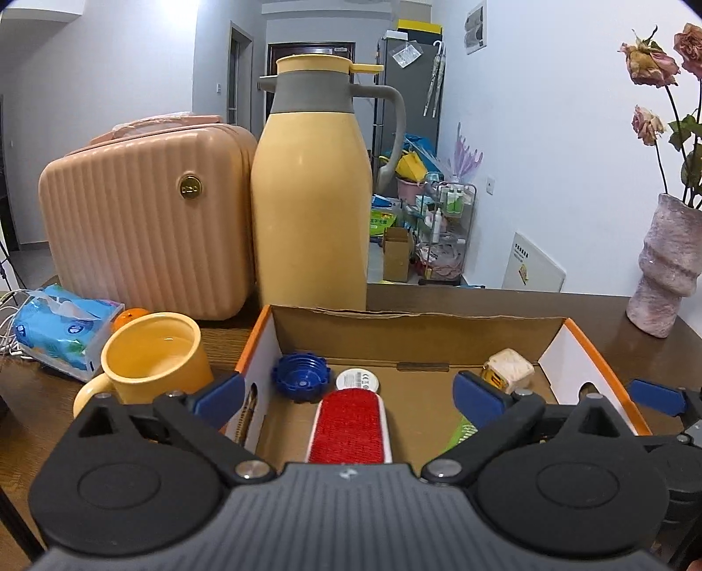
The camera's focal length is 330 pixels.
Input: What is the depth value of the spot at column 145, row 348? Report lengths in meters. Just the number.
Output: 0.27
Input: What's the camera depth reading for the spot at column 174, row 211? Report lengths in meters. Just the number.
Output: 0.31
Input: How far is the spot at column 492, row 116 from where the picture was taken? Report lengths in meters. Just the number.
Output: 1.52
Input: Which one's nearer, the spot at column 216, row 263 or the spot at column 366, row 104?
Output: spot at column 216, row 263
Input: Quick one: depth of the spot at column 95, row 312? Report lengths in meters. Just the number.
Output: 0.29
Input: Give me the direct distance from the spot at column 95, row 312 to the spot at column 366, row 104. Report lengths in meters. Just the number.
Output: 4.04
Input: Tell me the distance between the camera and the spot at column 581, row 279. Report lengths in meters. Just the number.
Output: 0.91
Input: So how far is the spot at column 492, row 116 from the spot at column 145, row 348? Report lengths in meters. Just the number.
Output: 1.91
